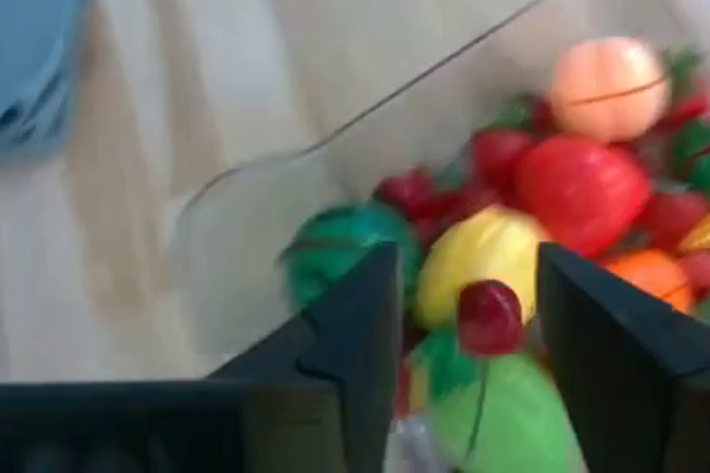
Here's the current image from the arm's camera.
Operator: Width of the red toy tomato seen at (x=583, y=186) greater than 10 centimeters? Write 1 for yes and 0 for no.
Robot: 0
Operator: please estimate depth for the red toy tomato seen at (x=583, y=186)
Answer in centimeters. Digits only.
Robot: 23
